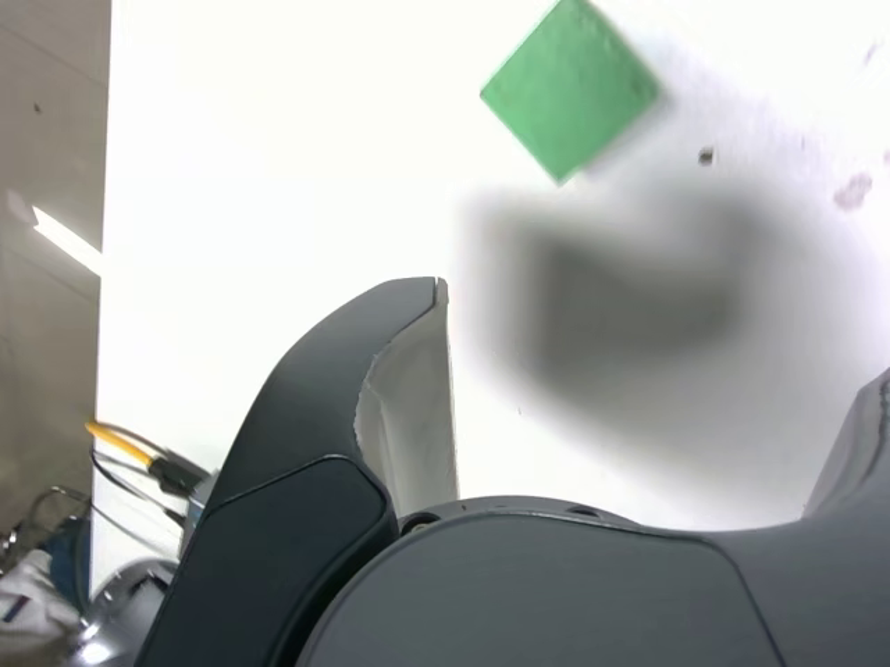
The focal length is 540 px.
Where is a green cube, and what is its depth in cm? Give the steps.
Location: (572, 88)
Opposite edges: (526, 39), (615, 139)
Size in pixels = sqrt((615 - 526)^2 + (139 - 39)^2) = 134 px
Actual size ≈ 4.0 cm
Distance = focal length * actual size / size in pixels = 540 * 4.0 / 134 = 16.1 cm
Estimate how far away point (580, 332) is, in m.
0.25
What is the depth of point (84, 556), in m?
1.05
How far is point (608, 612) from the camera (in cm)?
5.1
